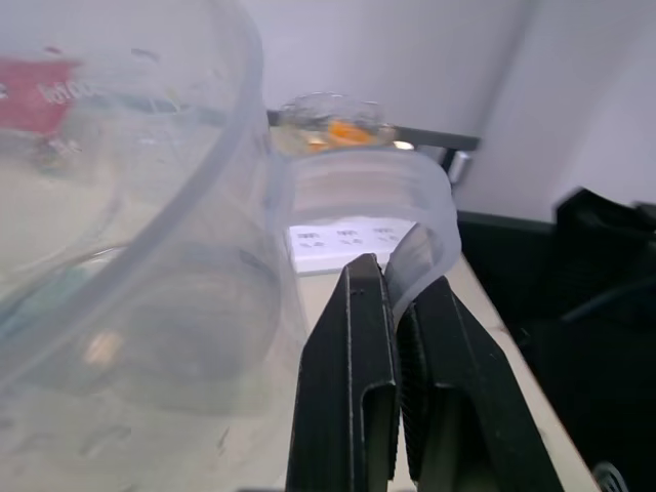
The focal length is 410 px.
The depth of the spot at pixel [532, 71] minus the depth of the spot at pixel [368, 330] comes out to 27.6 inches.
The distance separating the spot at pixel [368, 330] and the spot at pixel [489, 104] is roughly 35.4 inches.
The distance between the lens and the spot at pixel [400, 334] is 2.8 inches.
The real-world distance between the spot at pixel [472, 113] and the spot at pixel [400, 334] is approximately 34.6 inches.
The distance from the spot at pixel [446, 349] to the spot at pixel [532, 71] is 34.4 inches.
The spot at pixel [489, 104] sits 33.0 inches from the camera.
Between the spot at pixel [446, 349] and the spot at pixel [528, 60], the lens is nearest to the spot at pixel [446, 349].
The spot at pixel [472, 113] lies at roughly 33.2 inches from the camera.
